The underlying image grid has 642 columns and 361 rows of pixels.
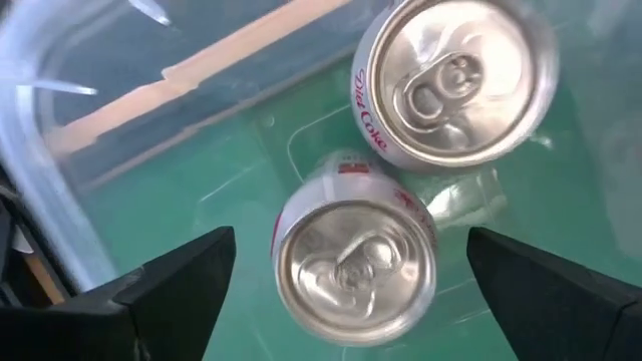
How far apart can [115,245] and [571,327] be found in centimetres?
28.3

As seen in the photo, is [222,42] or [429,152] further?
[222,42]

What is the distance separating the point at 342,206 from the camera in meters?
0.096

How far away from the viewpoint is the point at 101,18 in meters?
0.216

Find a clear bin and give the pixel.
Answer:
(60, 201)

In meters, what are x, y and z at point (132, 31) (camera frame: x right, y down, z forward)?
(-0.128, -0.102, 0.216)

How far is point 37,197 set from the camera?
23.9 centimetres

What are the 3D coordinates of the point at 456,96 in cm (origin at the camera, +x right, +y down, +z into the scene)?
(3.6, -2.4, 8.8)

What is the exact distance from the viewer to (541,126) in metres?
0.204

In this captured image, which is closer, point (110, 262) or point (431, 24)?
point (431, 24)

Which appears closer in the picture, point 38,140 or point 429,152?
point 429,152

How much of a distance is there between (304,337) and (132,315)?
0.717 ft

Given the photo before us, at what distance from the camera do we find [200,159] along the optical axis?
23.1cm

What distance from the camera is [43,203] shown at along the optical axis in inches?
9.48

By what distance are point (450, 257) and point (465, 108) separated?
0.166m

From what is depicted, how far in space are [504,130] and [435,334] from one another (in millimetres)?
202

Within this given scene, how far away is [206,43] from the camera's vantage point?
0.212m

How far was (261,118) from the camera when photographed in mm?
221
